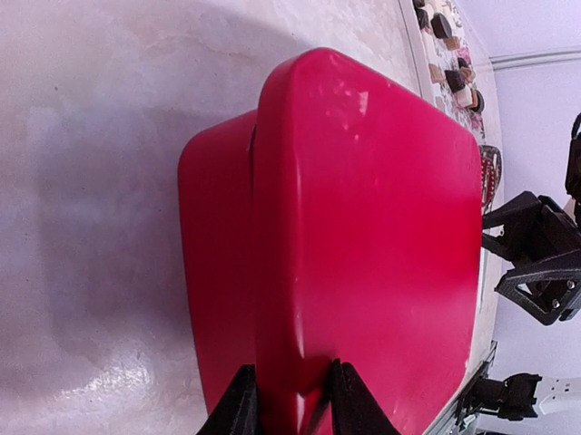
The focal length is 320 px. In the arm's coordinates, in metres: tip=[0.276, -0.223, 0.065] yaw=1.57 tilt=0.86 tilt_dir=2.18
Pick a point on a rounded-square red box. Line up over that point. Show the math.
Rounded-square red box: at (213, 272)
Spot straight below the gripper: (206, 331)
Error right in the image ≈ -0.009 m (as if seen from straight overhead; perspective puts the point's pixel right of the landing spot)
Error up in the image ≈ 0.032 m
Image right, in the arm's axes = (cos(yaw), sin(yaw)) = (cos(1.57), sin(1.57)) = (0.001, 1.000)
Image up, in the arm's axes = (-sin(yaw), cos(yaw)) = (-1.000, 0.001)
Move = error right × image right + error up × image up = -0.009 × (0.001, 1.000) + 0.032 × (-1.000, 0.001) = (-0.032, -0.009) m
Target = tip + move = (0.276, -0.223) + (-0.032, -0.009) = (0.244, -0.232) m
Distance to move = √((-0.032)² + (-0.009)²) = 0.033 m
Already lined up (within 0.02 m)? 0.033 ≥ 0.02, so no
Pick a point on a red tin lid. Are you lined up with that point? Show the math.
Red tin lid: at (363, 227)
Spot straight below the gripper: (206, 331)
Error right in the image ≈ 0.014 m
Error up in the image ≈ 0.047 m
Image right, in the arm's axes = (cos(yaw), sin(yaw)) = (cos(1.57), sin(1.57)) = (0.001, 1.000)
Image up, in the arm's axes = (-sin(yaw), cos(yaw)) = (-1.000, 0.001)
Move = error right × image right + error up × image up = 0.014 × (0.001, 1.000) + 0.047 × (-1.000, 0.001) = (-0.047, 0.014) m
Target = tip + move = (0.276, -0.223) + (-0.047, 0.014) = (0.229, -0.209) m
Distance to move = √((-0.047)² + 0.014²) = 0.049 m
Lined up (within 0.02 m)? 0.049 ≥ 0.02, so no
